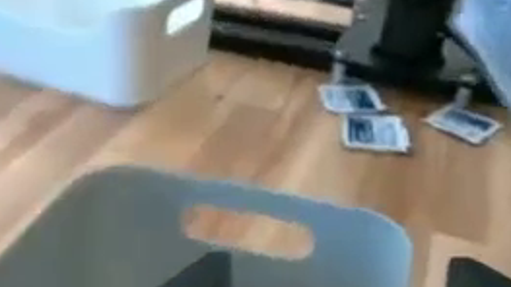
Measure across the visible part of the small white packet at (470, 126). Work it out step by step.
Actual size ≈ 4.9 cm
Edge pixels: (436, 111), (491, 135)
Apparent size = √((491 - 436)² + (135 - 111)²) = 60 px
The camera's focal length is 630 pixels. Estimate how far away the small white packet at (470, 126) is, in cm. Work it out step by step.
Distance = focal length · actual size / apparent size = 630 · 4.9 / 60 = 51.5 cm
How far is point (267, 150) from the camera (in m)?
0.450
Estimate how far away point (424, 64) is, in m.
0.548
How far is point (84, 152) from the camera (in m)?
0.426
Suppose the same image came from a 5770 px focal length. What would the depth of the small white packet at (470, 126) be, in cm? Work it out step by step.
Distance = focal length · actual size / apparent size = 5770 · 4.9 / 60 = 471.2 cm
